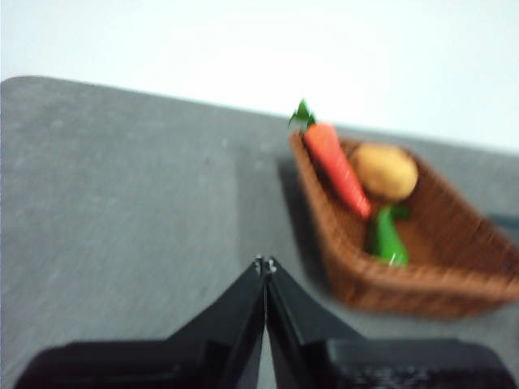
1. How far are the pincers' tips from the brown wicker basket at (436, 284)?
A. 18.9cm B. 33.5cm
A. 18.9cm
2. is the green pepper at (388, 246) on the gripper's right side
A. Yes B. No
A. Yes
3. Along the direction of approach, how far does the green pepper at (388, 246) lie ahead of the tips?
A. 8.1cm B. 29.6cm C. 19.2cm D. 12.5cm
C. 19.2cm
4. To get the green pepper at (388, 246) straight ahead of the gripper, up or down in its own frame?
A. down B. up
A. down
